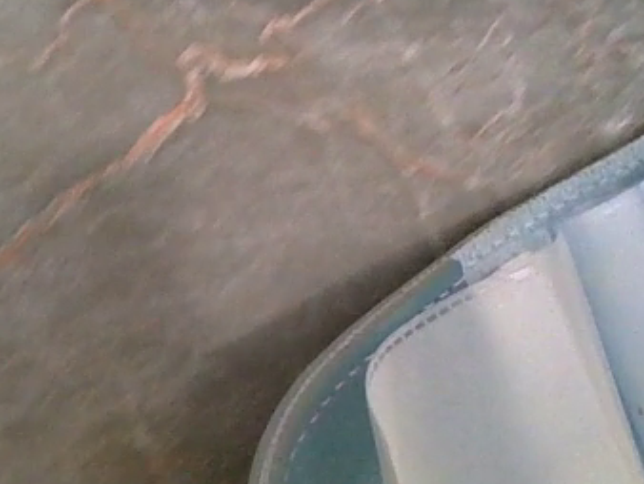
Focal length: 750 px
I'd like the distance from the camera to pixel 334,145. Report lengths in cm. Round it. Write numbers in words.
eleven centimetres
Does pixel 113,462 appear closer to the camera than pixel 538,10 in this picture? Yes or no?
yes
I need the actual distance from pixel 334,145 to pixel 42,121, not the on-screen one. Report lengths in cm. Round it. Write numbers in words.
four centimetres
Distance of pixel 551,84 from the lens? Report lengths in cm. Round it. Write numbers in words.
twelve centimetres
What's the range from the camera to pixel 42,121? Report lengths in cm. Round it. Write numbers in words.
ten centimetres
